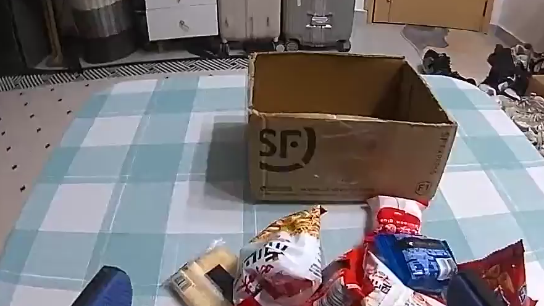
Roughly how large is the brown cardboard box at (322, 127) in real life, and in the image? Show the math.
Actual size ≈ 19.7 cm
Edge pixels: (247, 127), (456, 127)
Size in the image = 456 - 247 = 209 px
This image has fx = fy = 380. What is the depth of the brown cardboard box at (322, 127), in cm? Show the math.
Depth = focal length · actual size / size in the image = 380 · 19.7 / 209 = 35.8 cm
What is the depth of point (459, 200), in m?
0.408
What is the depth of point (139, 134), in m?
0.495
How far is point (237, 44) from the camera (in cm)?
180.2
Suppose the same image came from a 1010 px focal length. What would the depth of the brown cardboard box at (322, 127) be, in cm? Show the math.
Depth = focal length · actual size / size in the image = 1010 · 19.7 / 209 = 95.2 cm
